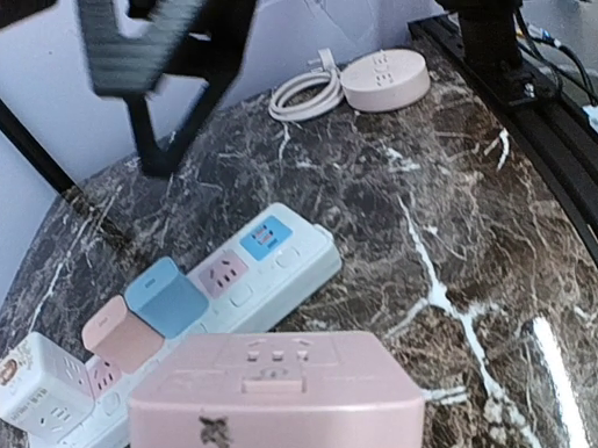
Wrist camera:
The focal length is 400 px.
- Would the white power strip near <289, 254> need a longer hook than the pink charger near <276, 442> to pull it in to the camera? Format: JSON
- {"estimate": "yes"}
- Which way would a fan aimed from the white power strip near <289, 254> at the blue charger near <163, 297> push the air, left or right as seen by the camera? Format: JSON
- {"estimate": "left"}
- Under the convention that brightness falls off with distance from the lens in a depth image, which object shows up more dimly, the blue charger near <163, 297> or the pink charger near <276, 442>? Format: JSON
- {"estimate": "the blue charger"}
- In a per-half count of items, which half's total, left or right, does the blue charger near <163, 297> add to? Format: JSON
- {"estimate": "left"}
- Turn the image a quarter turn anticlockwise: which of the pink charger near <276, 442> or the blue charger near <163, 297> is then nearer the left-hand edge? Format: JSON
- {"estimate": "the blue charger"}
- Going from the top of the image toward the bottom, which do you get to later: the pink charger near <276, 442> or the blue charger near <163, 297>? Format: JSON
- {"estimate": "the pink charger"}
